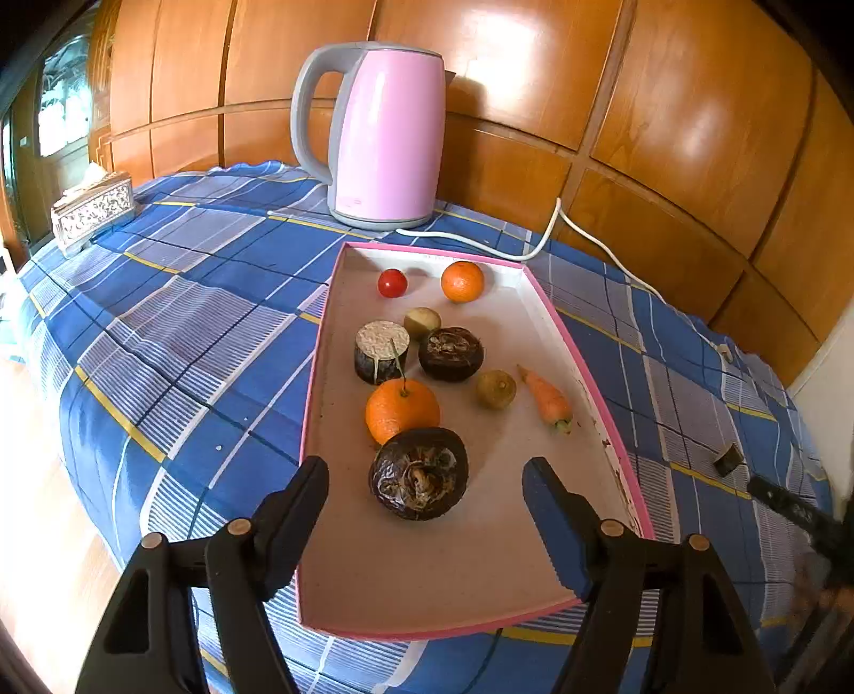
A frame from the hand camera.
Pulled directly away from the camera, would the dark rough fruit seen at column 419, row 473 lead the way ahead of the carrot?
no

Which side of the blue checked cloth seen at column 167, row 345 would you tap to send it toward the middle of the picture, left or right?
left

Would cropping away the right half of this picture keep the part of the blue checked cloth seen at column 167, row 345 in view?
yes

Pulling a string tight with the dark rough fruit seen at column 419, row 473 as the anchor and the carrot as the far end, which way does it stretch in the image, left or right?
right

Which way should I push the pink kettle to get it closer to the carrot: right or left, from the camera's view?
right

